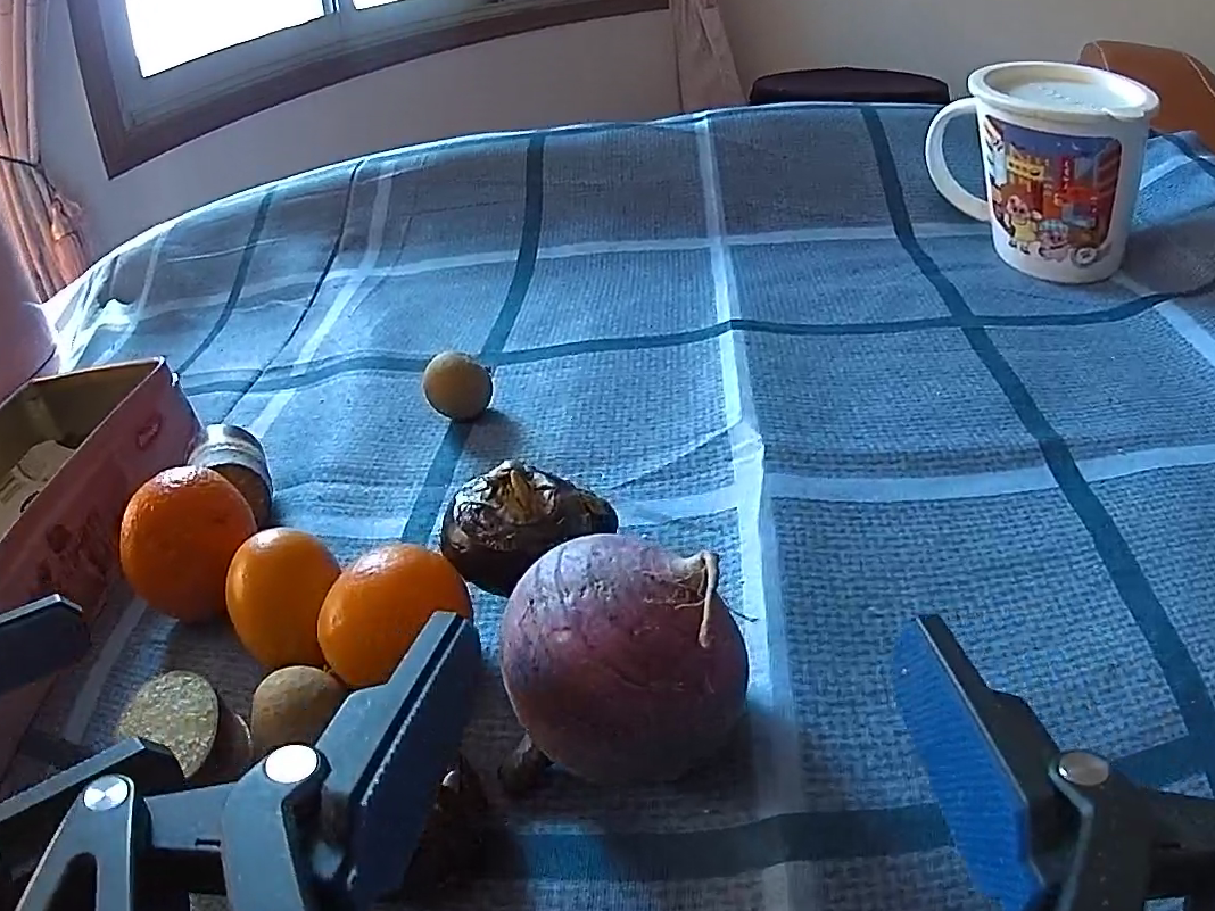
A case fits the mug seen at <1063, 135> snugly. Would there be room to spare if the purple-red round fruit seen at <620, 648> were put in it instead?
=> Yes.
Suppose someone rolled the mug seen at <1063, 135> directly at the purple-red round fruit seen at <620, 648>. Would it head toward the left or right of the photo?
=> Left.
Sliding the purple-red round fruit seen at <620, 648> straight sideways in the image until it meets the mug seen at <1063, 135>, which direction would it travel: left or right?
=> Right.
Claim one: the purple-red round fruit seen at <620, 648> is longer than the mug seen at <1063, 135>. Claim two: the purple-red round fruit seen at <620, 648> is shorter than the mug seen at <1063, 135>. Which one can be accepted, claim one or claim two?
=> Claim two.
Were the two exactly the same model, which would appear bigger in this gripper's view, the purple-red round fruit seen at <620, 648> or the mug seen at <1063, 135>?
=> The purple-red round fruit.
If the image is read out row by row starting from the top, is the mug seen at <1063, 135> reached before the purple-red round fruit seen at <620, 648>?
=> Yes.
